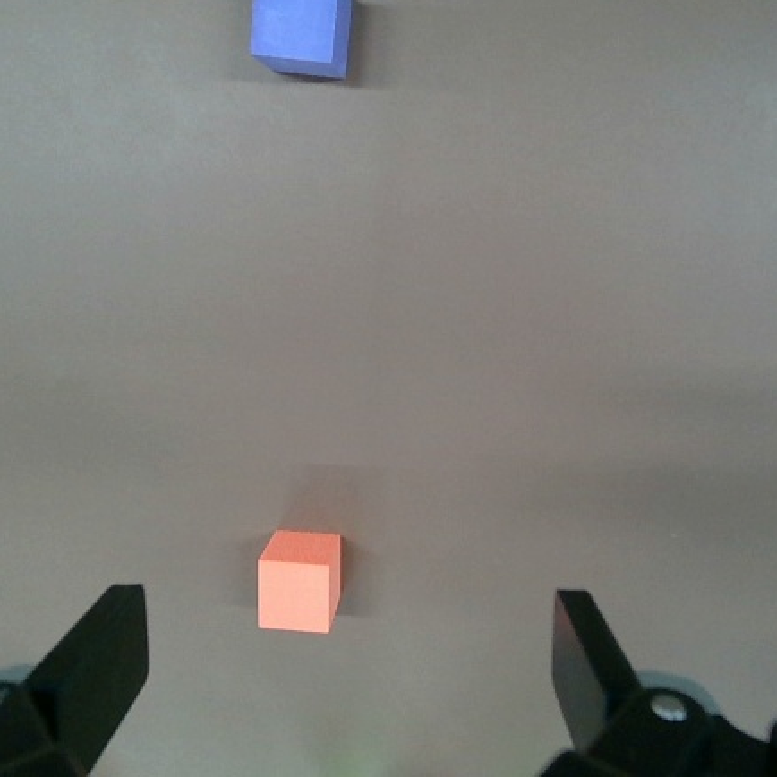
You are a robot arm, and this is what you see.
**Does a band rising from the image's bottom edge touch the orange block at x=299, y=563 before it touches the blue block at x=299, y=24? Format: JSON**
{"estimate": "yes"}

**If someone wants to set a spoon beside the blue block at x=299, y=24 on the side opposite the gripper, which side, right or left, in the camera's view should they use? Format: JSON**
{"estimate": "left"}

